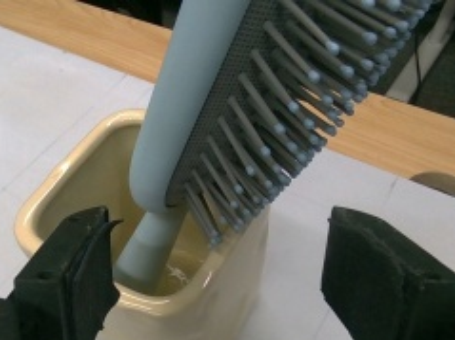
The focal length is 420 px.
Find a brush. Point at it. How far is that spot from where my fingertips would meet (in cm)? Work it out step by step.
Where the fingertips would meet: pixel (218, 251), depth ≈ 11.2 cm
Brush: pixel (275, 61), depth ≈ 8.9 cm
Forward = object depth - fingertip depth = 8.9 - 11.2 = -2.3 cm
Right of the fingertips ≈ 1.0 cm
Down from the fingertips ≈ -4.2 cm
Straight-line distance = √(forward² + right² + down²) = √((-2.3)² + 1.0² + (-4.2)²) = 4.9 cm
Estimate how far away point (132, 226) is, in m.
0.224
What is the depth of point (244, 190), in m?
0.115
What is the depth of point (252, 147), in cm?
10.6
